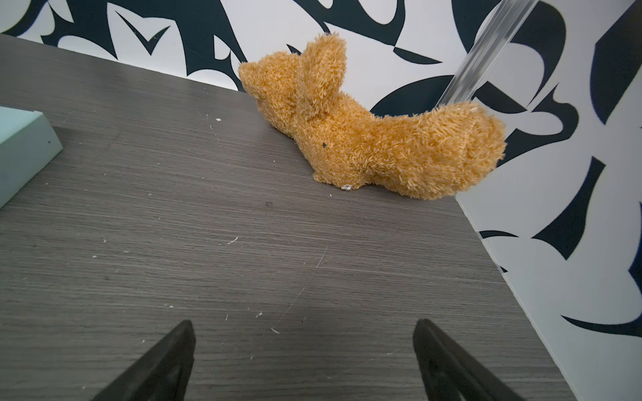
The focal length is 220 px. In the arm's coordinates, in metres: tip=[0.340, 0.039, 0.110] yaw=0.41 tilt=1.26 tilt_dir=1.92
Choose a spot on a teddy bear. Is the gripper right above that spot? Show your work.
Teddy bear: at (426, 155)
Spot straight below the gripper: (278, 379)
Gap right in the picture ≈ 0.102 m
Gap up in the picture ≈ 0.126 m
Picture right, in the arm's axes = (cos(yaw), sin(yaw)) = (cos(0.41), sin(0.41)) = (0.917, 0.399)
Picture up, in the arm's axes = (-sin(yaw), cos(yaw)) = (-0.399, 0.917)
Move = gap right · picture right + gap up · picture up = 0.102 · (0.917, 0.399) + 0.126 · (-0.399, 0.917) = (0.043, 0.156) m
New position = tip + move = (0.340, 0.039) + (0.043, 0.156) = (0.383, 0.195) m
Distance to move = √(0.043² + 0.156²) = 0.162 m
Lined up (within 0.02 m)? 0.162 ≥ 0.02, so no
